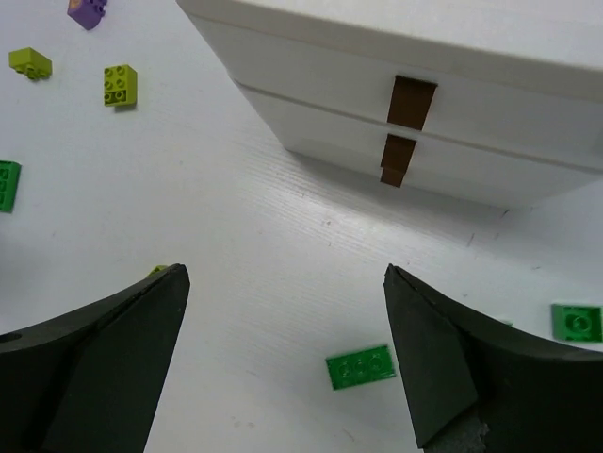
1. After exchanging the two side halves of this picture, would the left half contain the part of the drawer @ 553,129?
yes
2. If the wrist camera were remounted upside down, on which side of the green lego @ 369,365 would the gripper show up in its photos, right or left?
right
